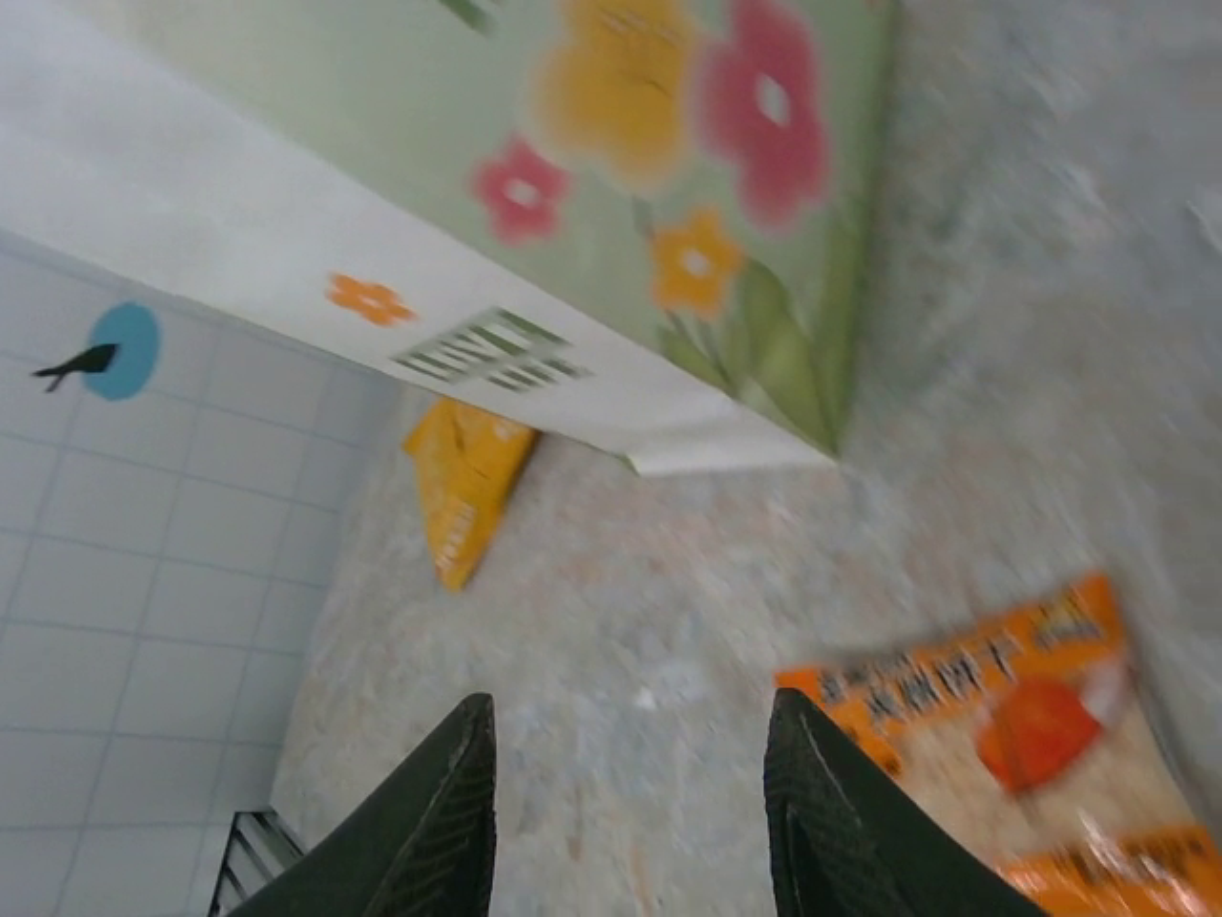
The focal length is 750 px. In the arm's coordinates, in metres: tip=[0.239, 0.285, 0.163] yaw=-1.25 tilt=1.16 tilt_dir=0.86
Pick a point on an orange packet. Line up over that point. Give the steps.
Orange packet: pixel (1012, 736)
Going straight down, the gripper lands at: (1074, 772)
Gap right in the picture ~ -0.012 m
Gap up in the picture ~ 0.008 m
Picture right, in the arm's axes = (cos(yaw), sin(yaw)) = (cos(-1.25), sin(-1.25)) = (0.315, -0.949)
Picture up, in the arm's axes = (-sin(yaw), cos(yaw)) = (0.949, 0.315)
Move = gap right * picture right + gap up * picture up = -0.012 * (0.315, -0.949) + 0.008 * (0.949, 0.315) = (0.004, 0.014) m
New position = tip + move = (0.239, 0.285) + (0.004, 0.014) = (0.243, 0.299) m
Distance to move = sqrt(0.004**2 + 0.014**2) = 0.015 m
Lined up before the move (within 0.02 m)? 0.015 < 0.02, so yes
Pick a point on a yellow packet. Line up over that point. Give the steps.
Yellow packet: pixel (464, 482)
Going straight down, the gripper lands at: (1074, 772)
Gap right in the picture ~ -0.283 m
Gap up in the picture ~ 0.167 m
Picture right, in the arm's axes = (cos(yaw), sin(yaw)) = (cos(-1.25), sin(-1.25)) = (0.315, -0.949)
Picture up, in the arm's axes = (-sin(yaw), cos(yaw)) = (0.949, 0.315)
Move = gap right * picture right + gap up * picture up = -0.283 * (0.315, -0.949) + 0.167 * (0.949, 0.315) = (0.069, 0.321) m
New position = tip + move = (0.239, 0.285) + (0.069, 0.321) = (0.308, 0.606) m
Distance to move = sqrt(0.069**2 + 0.321**2) = 0.328 m
Lined up before the move (within 0.02 m)? 0.328 >= 0.02, so no
